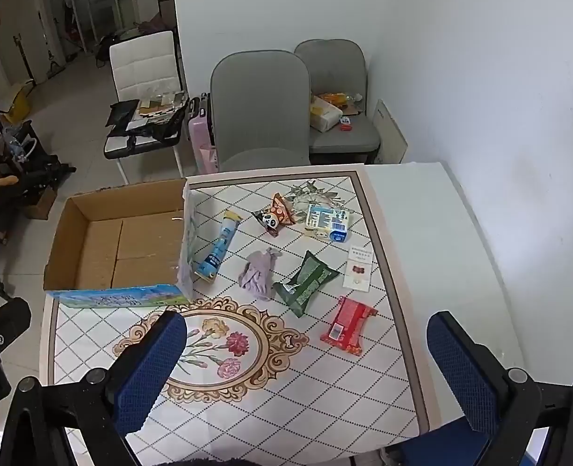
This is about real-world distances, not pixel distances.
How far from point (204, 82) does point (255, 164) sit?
0.63 metres

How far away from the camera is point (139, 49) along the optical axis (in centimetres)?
116.0

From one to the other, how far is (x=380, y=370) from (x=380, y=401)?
0.204 ft

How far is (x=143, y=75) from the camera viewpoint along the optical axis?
1.28 meters

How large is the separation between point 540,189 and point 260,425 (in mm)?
750

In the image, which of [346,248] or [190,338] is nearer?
[190,338]

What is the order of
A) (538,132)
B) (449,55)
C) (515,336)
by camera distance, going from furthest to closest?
(449,55) > (515,336) > (538,132)

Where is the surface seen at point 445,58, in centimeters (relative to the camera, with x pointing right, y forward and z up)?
(49.8, 69.6, 56.3)

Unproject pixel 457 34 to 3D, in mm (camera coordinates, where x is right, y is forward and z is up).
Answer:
(499, 596, 598)

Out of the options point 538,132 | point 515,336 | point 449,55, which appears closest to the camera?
point 538,132

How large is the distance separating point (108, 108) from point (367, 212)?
262.3cm

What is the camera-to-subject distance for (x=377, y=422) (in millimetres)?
436

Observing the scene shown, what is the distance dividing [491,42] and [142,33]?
3964 mm

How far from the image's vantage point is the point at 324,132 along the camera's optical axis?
50.02 inches

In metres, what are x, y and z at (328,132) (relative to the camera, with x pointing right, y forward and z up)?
(0.189, 1.272, 0.464)

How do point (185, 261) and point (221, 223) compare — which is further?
point (221, 223)

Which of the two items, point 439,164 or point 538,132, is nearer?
point 538,132

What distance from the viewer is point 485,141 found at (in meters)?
0.61

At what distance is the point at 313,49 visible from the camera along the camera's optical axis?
3.891ft

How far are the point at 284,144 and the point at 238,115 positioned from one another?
23.2 cm

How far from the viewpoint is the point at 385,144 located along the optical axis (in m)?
1.25

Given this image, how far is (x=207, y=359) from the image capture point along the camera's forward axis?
0.50 m

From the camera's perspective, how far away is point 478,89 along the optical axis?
0.59 metres
